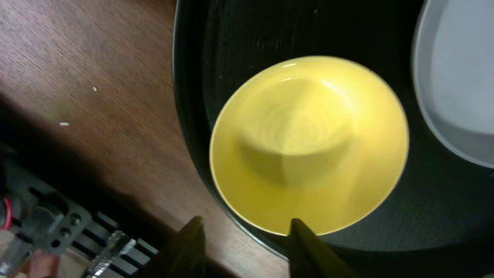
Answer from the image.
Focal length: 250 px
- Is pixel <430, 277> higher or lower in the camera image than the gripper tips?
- Lower.
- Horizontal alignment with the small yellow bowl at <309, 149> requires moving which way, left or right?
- Right.
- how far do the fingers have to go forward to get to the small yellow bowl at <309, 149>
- 10.5 cm.
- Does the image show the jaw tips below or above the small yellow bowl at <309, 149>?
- Below.
